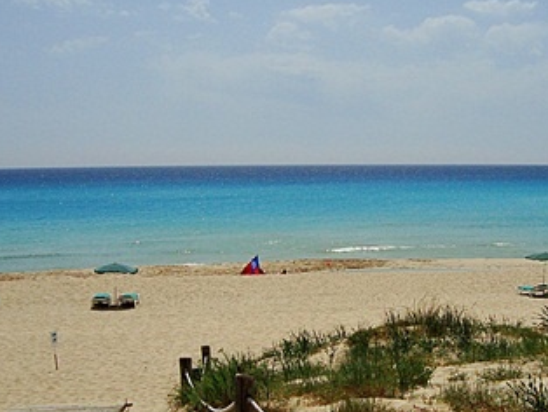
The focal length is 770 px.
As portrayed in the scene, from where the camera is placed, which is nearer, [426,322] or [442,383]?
[442,383]

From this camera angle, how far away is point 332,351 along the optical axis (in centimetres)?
1201

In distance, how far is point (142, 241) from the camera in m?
49.3

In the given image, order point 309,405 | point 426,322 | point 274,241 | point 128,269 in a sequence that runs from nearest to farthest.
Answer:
point 309,405 → point 426,322 → point 128,269 → point 274,241

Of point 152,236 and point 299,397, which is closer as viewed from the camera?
point 299,397

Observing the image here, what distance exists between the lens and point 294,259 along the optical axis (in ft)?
134

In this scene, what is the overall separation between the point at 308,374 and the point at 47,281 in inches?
916

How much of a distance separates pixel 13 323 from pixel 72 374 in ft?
26.4

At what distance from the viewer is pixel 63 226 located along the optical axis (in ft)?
199

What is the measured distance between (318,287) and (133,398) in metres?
16.4

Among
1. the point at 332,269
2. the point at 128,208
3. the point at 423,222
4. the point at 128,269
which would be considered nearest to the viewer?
the point at 128,269

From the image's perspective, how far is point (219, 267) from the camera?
36.8 m

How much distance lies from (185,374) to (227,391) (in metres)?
1.98

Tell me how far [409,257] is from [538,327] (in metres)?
26.8

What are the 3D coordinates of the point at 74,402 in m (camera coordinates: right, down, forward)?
(-3.06, 3.02, 11.84)

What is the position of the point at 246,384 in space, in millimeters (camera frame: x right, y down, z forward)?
(-244, 1606, 6828)

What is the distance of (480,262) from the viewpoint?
121 feet

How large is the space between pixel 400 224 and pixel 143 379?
4642 centimetres

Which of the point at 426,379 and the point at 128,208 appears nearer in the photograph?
the point at 426,379

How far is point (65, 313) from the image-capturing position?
2322cm

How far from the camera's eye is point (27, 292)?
28210 mm

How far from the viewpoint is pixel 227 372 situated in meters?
9.14

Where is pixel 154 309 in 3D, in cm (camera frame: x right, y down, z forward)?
(-363, 318, 2357)
